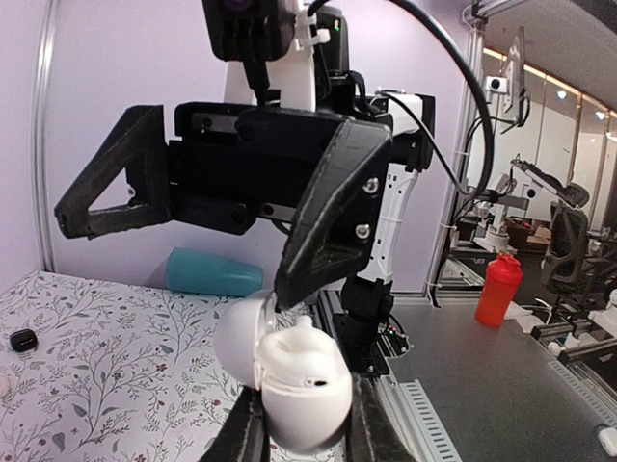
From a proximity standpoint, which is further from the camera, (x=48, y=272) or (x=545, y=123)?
(x=545, y=123)

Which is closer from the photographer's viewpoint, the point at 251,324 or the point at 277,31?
the point at 251,324

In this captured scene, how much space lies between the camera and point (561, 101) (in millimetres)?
3240

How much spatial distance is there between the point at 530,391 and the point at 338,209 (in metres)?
0.616

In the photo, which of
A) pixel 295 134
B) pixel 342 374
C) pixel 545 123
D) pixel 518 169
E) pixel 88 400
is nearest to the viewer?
pixel 342 374

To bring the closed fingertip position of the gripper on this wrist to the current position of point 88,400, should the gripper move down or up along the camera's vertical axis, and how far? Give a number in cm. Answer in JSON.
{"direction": "down", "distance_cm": 19.5}

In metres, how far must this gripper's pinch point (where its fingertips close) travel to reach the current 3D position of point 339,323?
0.579

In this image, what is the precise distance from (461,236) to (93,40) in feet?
4.726

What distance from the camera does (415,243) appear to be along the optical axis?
78.8 centimetres

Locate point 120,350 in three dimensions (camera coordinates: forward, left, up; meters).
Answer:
(0.470, 0.313, -0.210)

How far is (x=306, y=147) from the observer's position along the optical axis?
0.480 ft

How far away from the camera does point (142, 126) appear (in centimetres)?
13.6

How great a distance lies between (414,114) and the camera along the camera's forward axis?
418 mm

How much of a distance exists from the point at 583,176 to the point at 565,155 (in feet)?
1.360

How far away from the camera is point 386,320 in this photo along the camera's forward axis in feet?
1.799

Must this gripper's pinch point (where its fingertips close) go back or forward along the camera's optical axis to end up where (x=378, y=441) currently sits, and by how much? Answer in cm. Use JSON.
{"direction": "back", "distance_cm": 3.2}

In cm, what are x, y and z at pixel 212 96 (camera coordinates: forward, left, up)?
(64.6, 19.9, 27.8)

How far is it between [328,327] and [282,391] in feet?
1.987

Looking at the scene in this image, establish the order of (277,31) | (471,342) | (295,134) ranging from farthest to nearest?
(471,342), (295,134), (277,31)

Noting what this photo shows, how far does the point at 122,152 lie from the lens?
12.7 centimetres

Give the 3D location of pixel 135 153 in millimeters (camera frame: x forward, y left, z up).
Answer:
(136, 79, 34)

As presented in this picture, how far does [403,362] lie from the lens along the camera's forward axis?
547mm

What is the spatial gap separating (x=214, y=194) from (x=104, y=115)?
655mm

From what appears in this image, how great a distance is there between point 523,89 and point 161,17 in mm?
770

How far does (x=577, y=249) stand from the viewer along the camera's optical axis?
1866 mm

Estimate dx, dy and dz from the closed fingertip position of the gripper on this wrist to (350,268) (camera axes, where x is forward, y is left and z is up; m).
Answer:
(0.041, -0.018, 0.035)

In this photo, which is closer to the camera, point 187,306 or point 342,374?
point 342,374
